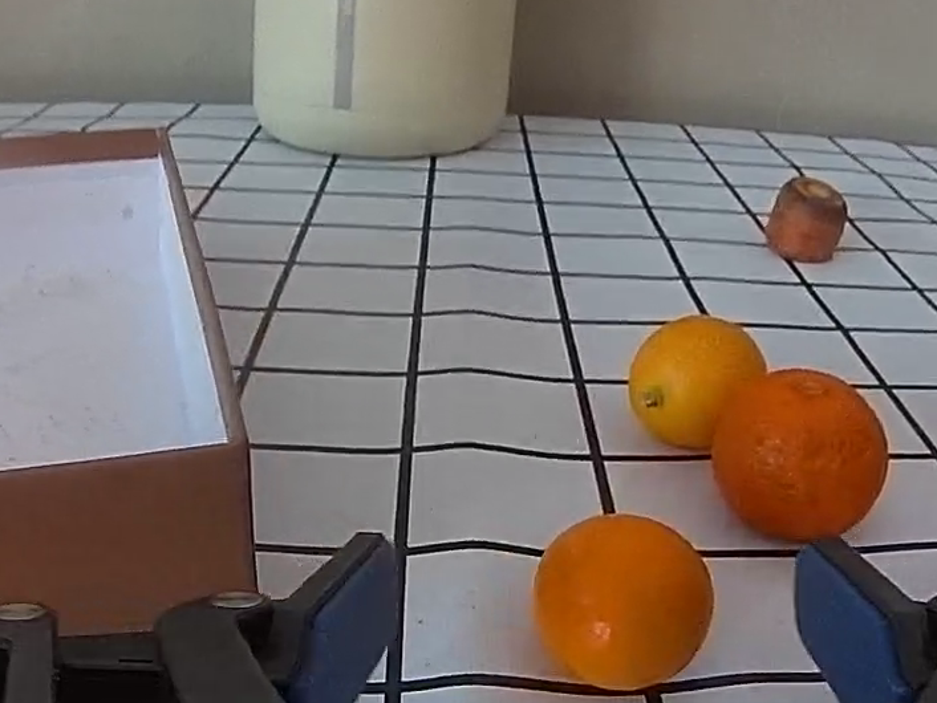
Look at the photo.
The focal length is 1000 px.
Which of the small orange at (x=617, y=588) or the black grid would a ball rolled straight from the camera at constant speed hit first, if aimed at each in turn?
the small orange
Trading the positions of the black grid and the small orange at (x=617, y=588), which of them, the black grid or the small orange at (x=617, y=588), moves to the left?
the small orange
Suppose the camera were aimed squarely at the black grid. Which way, right or left, should it pan to center the small orange at (x=617, y=588)?
right
Towing the black grid and the small orange at (x=617, y=588) away from the lens together, is the black grid the trailing one?
no
Starting a slow upward pan at the bottom of the picture, which would a viewer see before the other: the black grid or the small orange at (x=617, y=588)?
the small orange
After a quarter turn clockwise of the image, which of the small orange at (x=617, y=588) or the black grid lies closer to the left edge?
the small orange
